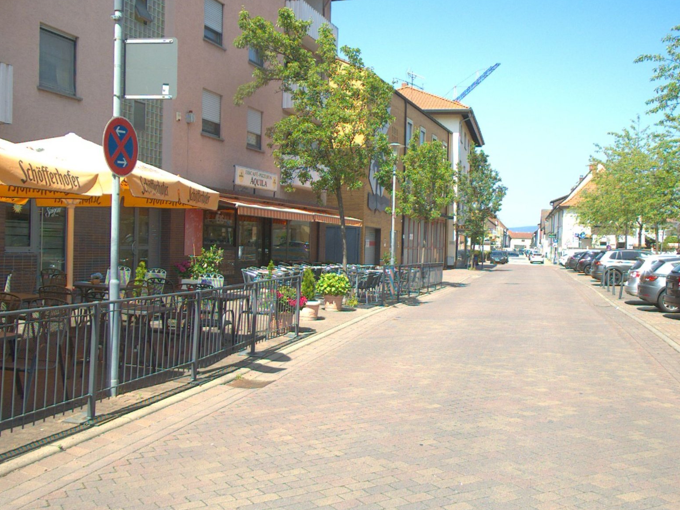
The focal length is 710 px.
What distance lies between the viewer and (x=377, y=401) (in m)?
7.47

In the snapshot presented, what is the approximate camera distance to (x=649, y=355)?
11.0 metres

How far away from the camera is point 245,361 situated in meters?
9.75

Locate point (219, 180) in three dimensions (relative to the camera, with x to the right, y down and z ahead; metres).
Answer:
(-3.90, -2.31, 23.33)

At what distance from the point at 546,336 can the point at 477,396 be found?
18.6 ft

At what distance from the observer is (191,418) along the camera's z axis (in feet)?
22.2

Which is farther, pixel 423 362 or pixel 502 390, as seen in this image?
pixel 423 362

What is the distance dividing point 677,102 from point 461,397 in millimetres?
16477

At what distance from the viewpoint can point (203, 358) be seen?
857cm

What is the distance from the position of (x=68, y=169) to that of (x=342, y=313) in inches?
380

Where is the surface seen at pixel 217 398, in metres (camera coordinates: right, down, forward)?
(-1.34, 1.49, 7.83)

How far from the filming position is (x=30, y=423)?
625cm

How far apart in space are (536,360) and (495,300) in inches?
453

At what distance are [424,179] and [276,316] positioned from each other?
17.3 meters

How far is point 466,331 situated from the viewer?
1325 centimetres

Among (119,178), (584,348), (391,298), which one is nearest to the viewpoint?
(119,178)

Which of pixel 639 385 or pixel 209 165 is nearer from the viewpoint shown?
pixel 639 385

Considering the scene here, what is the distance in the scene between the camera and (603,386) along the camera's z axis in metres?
8.46

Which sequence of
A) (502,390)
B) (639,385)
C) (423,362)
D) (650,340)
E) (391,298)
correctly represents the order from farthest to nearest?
(391,298)
(650,340)
(423,362)
(639,385)
(502,390)

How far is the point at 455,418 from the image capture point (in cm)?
670

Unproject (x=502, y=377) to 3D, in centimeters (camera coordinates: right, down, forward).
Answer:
(200, 143, 866)

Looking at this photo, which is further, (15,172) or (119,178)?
(119,178)

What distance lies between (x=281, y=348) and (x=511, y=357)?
3.48 metres
